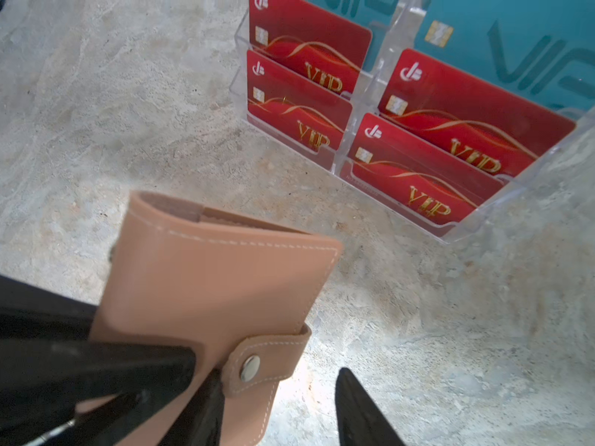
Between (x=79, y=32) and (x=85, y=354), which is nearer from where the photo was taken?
(x=85, y=354)

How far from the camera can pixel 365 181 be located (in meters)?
0.195

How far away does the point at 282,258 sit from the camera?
0.262 ft

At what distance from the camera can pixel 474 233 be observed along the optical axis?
19.3cm

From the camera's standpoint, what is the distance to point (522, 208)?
0.630 ft

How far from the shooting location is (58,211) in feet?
0.804

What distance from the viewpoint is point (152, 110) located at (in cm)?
24.5

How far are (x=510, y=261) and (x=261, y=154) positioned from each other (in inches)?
7.97

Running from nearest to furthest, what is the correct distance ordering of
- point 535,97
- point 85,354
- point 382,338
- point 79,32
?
point 85,354, point 535,97, point 382,338, point 79,32

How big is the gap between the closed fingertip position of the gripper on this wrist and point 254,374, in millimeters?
8

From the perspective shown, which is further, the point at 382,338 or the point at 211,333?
the point at 382,338

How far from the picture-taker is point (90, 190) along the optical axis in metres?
0.243

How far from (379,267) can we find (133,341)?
0.173 metres

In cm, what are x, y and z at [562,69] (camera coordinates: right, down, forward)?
(11.8, -6.4, 12.8)

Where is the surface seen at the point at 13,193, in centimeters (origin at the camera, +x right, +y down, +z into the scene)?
(-31.8, -3.2, 25.6)

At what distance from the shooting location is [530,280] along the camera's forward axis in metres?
0.185

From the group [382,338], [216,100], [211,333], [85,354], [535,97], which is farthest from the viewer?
[216,100]

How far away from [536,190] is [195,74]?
0.965ft

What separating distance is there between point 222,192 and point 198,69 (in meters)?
0.118

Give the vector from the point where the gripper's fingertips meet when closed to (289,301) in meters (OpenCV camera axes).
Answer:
(0.006, -0.029, 0.001)

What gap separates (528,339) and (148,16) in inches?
16.65

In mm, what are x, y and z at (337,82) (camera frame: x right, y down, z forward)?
(25, -86, 174)

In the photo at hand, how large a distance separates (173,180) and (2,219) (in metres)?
0.217

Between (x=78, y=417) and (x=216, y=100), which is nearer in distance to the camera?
(x=78, y=417)

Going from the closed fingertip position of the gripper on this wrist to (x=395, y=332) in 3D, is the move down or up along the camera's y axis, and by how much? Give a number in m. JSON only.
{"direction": "down", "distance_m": 0.022}

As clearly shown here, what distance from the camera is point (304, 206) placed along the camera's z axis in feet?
0.696

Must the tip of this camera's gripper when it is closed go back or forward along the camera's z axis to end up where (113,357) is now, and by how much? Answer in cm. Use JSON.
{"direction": "back", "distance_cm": 3.4}
